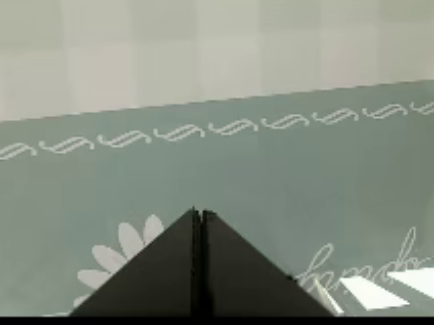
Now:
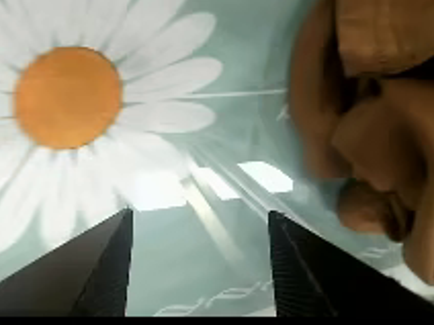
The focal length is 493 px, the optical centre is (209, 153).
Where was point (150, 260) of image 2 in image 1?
out of view
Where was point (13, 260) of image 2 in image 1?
out of view
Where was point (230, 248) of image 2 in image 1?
out of view
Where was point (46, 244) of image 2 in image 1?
out of view
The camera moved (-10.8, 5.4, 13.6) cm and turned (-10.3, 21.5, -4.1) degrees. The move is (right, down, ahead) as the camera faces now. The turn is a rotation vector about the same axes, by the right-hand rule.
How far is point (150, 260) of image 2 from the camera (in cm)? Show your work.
In image 1: out of view, so can't triangulate
Estimated depth ≈ 22.6 cm
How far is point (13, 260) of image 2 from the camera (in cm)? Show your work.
In image 1: out of view, so can't triangulate
Estimated depth ≈ 19.3 cm
